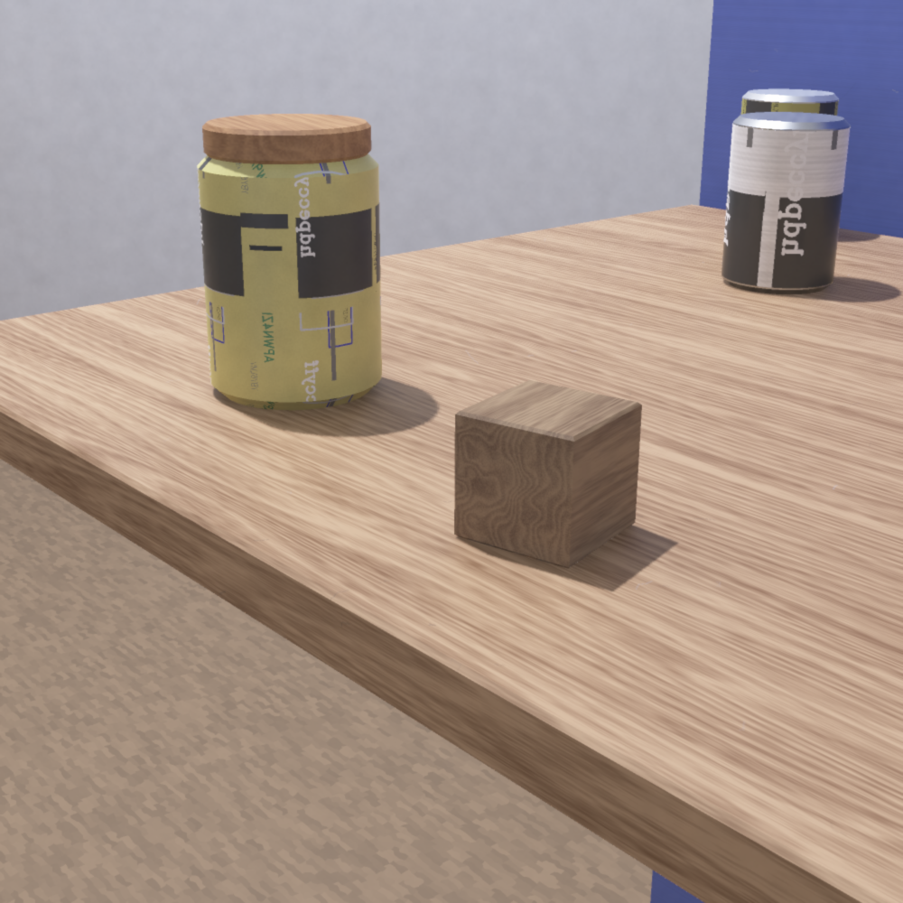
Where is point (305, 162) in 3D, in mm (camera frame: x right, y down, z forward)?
(-65, -129, 579)

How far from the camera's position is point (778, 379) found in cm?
66.9

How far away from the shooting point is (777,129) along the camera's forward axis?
0.813 metres

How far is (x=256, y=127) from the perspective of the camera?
583 mm

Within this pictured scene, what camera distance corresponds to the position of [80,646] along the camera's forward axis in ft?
7.390

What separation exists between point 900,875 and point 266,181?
0.398 m

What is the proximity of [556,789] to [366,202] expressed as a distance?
12.71 inches

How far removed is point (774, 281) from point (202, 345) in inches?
14.66

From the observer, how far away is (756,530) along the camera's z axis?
19.15 inches

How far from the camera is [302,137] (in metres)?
0.573

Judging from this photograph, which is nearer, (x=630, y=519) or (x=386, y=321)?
(x=630, y=519)

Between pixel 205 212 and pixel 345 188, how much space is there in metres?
0.068

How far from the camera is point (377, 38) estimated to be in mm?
3689

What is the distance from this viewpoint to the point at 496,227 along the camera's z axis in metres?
3.834

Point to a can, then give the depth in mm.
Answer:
[784, 201], 825 mm

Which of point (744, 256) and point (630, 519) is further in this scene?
point (744, 256)

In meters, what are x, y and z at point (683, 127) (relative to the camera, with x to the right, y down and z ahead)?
(0.657, -0.918, 3.675)

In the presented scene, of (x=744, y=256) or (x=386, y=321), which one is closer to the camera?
(x=386, y=321)
